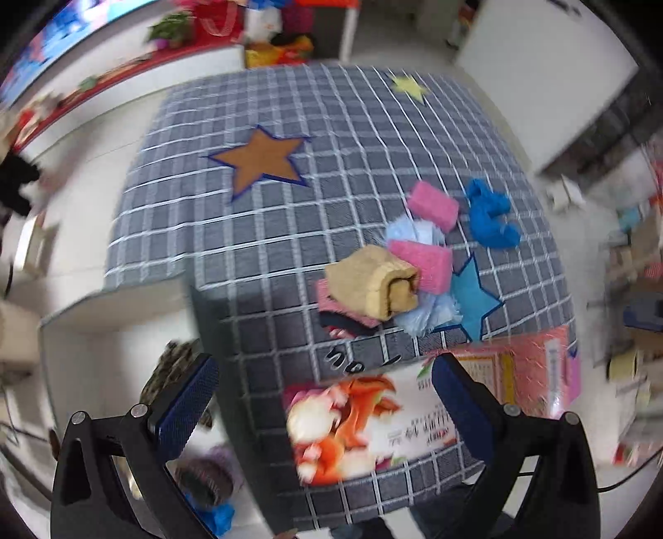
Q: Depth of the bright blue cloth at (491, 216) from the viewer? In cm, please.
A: I'd say 30.5 cm.
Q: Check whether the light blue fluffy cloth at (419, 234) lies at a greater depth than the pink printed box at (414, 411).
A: yes
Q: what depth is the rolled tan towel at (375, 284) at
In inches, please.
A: Depth: 8.4 in.
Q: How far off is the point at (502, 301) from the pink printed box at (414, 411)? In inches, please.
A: About 8.9 in, straight-line.
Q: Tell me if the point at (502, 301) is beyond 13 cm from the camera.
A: yes
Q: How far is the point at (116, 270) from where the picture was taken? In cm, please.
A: The depth is 25.1 cm.
